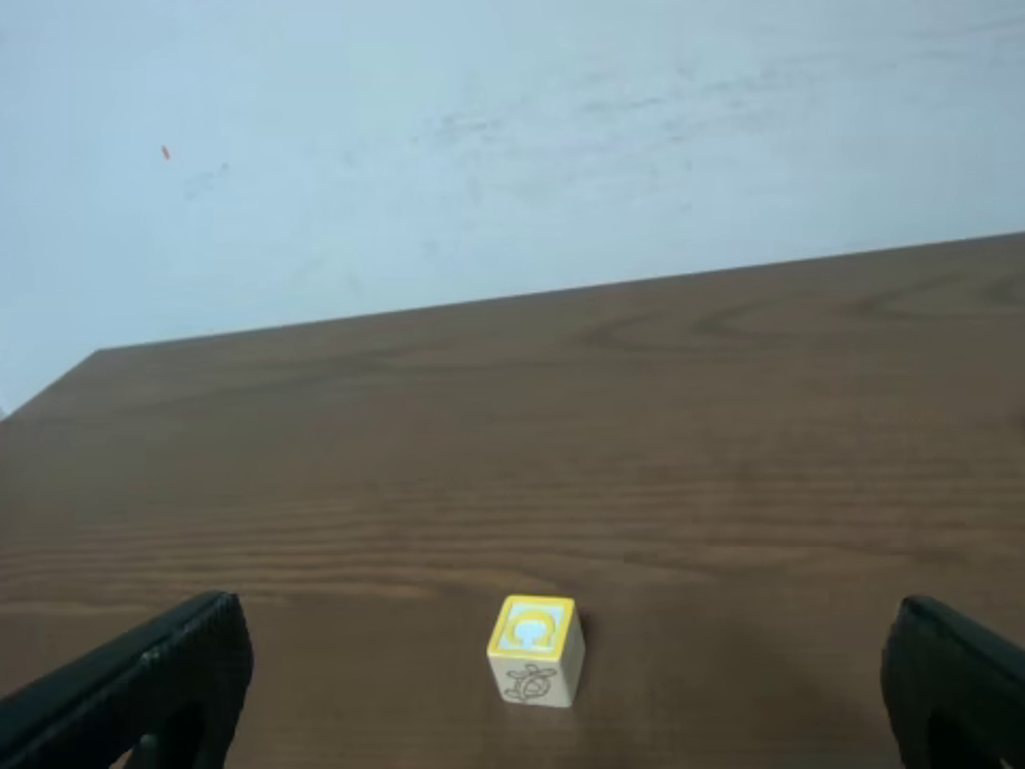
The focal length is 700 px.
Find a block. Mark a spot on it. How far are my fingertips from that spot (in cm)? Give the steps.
Where the fingertips would meet: pixel (553, 631), depth ≈ 9.5 cm
Block: pixel (539, 637), depth ≈ 26.6 cm
Ahead = object depth - fingertip depth = 26.6 - 9.5 = 17.1 cm
Right of the fingertips ≈ -0.7 cm
Down from the fingertips ≈ 6.3 cm
Total distance = √(ahead² + right² + down²) = √(17.1² + (-0.7)² + 6.3²) = 18.2 cm
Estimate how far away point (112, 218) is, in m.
0.662
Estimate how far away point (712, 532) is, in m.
0.339
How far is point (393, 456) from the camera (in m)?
0.444
